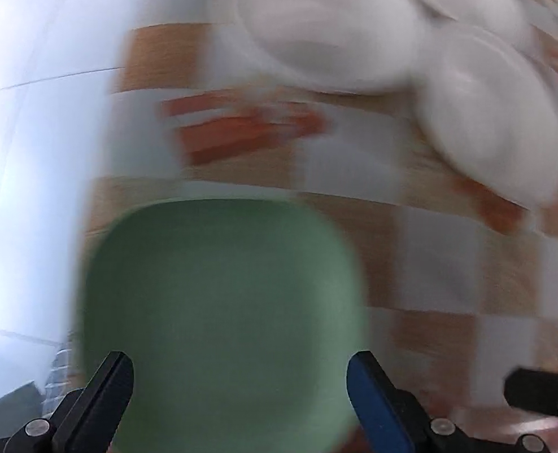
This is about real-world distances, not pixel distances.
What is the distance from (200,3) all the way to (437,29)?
0.699 ft

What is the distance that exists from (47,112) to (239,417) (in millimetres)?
1000

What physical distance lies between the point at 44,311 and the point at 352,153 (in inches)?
32.65

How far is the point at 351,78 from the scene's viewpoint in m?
0.24

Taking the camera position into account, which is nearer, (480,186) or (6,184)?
(480,186)

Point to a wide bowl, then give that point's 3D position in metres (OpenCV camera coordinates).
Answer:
(327, 29), at (0.043, -0.161, 0.251)

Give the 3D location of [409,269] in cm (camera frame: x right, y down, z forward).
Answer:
(8.8, 2.7, 22.1)

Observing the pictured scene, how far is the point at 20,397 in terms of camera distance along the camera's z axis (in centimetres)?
56.1

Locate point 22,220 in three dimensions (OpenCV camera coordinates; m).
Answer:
(-0.674, -0.036, 0.742)

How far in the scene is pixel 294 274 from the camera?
210mm

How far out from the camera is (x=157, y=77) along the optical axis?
0.747 feet

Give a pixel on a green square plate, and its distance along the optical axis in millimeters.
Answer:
[220,351], 196 millimeters

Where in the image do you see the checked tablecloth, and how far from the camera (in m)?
(446, 266), 0.224 m

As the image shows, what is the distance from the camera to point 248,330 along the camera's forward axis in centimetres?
20.1

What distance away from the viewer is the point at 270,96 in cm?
23.3

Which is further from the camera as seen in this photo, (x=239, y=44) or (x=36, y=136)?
(x=36, y=136)

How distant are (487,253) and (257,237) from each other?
0.566 feet

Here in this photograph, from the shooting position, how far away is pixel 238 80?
23.3cm

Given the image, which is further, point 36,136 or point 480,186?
point 36,136

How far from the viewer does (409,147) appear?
23.7cm
